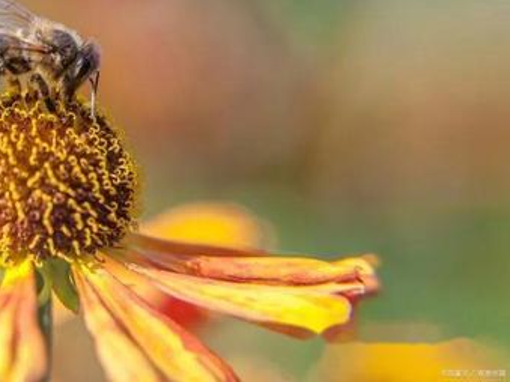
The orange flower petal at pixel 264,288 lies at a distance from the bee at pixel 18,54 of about 1.2 inches.
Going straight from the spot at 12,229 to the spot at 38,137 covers 0.3 inches.
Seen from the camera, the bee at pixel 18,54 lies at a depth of 6.2 inches.
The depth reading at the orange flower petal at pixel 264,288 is 5.7 inches.
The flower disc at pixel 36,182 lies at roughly 5.9 inches from the camera.
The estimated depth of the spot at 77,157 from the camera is 5.9 inches.
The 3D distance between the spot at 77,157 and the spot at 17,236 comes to 0.3 inches.
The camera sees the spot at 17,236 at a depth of 5.8 inches.
